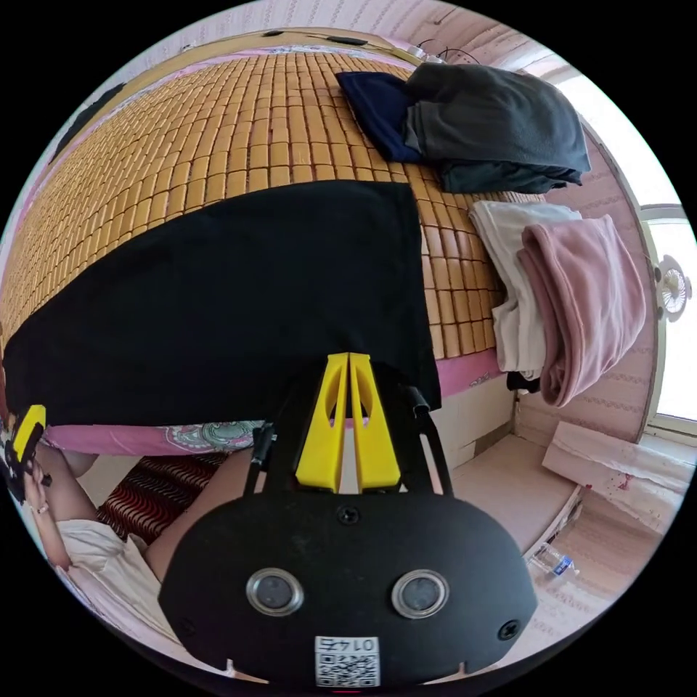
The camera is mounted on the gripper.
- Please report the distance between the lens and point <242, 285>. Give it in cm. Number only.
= 18.6
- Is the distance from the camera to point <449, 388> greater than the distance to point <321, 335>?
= yes
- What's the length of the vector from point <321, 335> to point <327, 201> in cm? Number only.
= 15.7
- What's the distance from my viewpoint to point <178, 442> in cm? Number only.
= 19.7
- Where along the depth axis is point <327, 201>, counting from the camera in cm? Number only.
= 19.7
